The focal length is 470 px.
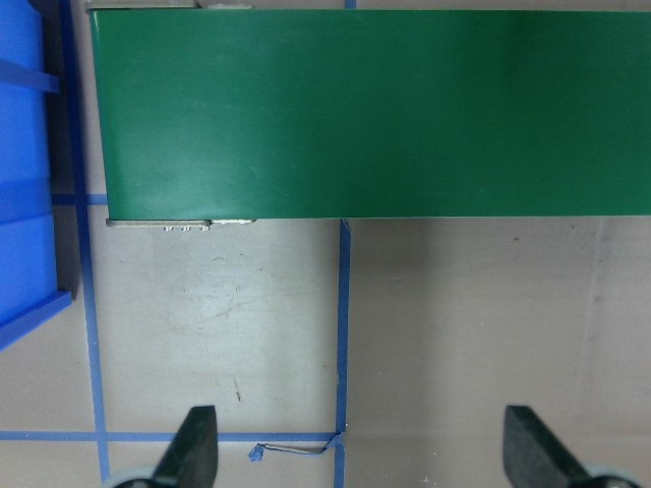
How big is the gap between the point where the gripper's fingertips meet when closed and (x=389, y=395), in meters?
0.328

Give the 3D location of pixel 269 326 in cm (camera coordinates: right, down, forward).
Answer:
(-5.7, 7.8, 45.5)

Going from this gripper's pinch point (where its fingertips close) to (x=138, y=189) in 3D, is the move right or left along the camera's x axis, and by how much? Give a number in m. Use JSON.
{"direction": "left", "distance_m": 0.156}

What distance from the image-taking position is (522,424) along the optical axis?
0.434 ft

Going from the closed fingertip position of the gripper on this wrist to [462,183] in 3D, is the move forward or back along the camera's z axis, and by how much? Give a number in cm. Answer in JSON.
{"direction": "forward", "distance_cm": 20.1}

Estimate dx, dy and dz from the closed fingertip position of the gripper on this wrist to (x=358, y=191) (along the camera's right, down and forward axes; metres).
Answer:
(0.011, -0.099, 0.200)

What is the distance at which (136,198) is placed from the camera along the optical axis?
0.358 m

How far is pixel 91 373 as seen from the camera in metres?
0.460

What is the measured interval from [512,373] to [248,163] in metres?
0.328

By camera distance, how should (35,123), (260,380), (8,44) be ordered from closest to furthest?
(8,44)
(35,123)
(260,380)

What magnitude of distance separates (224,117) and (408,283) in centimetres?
22.5

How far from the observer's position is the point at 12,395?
1.517ft

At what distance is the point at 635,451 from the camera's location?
1.608 ft

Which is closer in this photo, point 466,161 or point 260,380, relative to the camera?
point 466,161

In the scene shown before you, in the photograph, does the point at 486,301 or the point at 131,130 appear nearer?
the point at 131,130

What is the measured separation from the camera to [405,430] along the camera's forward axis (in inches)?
18.86

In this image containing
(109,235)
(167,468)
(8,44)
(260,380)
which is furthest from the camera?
(260,380)

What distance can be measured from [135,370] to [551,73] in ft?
1.464

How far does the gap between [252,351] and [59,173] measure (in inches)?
9.42

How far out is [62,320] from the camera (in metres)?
0.448

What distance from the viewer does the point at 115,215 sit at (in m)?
0.360

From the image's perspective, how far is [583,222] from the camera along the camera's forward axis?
44.1cm

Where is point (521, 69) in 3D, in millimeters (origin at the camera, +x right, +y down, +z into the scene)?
(142, -130, 346)

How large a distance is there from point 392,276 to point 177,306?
20.6 cm

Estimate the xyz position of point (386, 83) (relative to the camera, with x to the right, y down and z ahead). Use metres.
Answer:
(0.042, -0.119, 0.346)

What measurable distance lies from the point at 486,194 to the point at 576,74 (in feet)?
0.353

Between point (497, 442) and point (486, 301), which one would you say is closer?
point (486, 301)
